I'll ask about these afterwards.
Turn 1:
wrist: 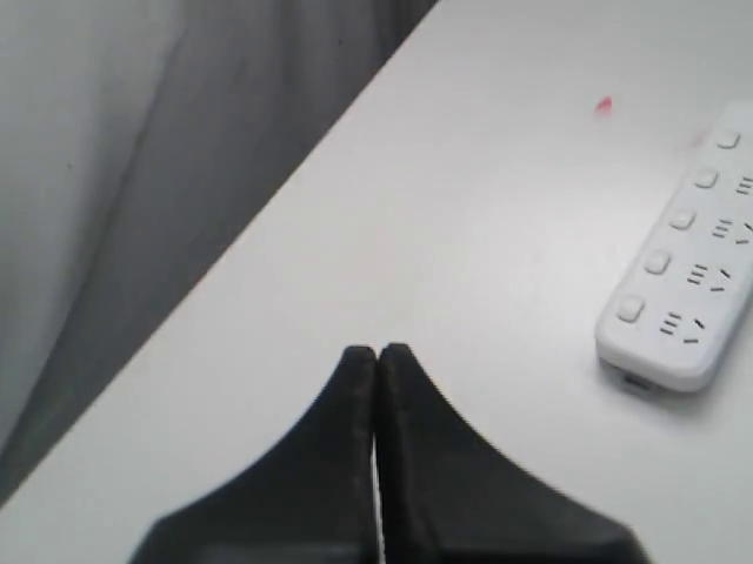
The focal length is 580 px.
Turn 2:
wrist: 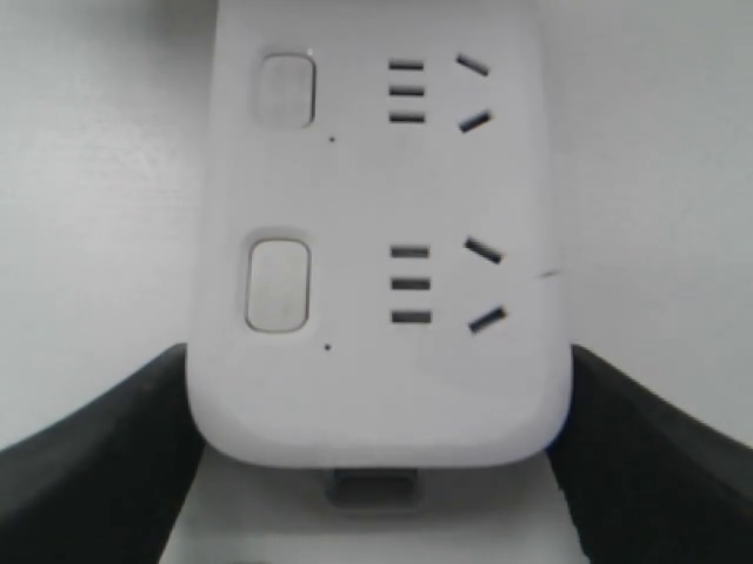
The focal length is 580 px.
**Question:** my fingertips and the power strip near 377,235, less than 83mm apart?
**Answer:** Yes

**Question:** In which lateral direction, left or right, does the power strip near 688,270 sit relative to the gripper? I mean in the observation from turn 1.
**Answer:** Right

